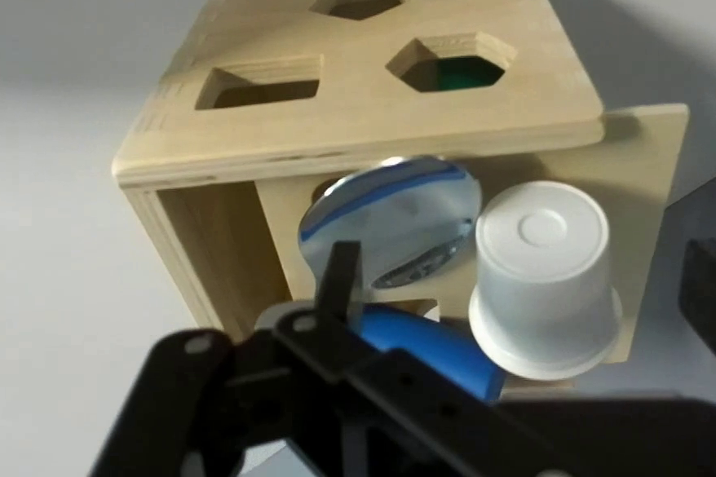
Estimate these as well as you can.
What width must the gripper clear to close on the upside-down white cup near x=543, y=259? A rough figure will do. Answer: ~40 mm
What is the real-world size of the upside-down white cup near x=543, y=259 at its longest? A rough figure will do. Answer: ~63 mm
Report the point-to-point distance between the taller wood cube near x=377, y=112 and the upside-down white cup near x=543, y=259. A rough figure will do. Answer: ~65 mm
